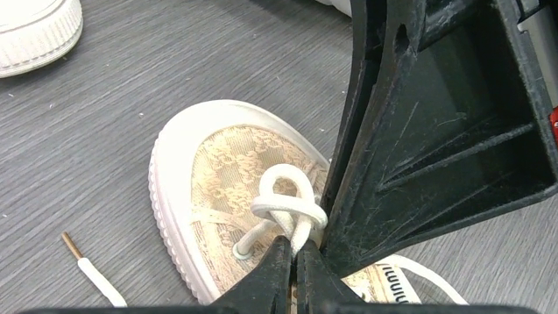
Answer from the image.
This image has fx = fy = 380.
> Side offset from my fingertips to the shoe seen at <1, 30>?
Left by 16.2 centimeters
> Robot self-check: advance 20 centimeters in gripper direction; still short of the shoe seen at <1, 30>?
No
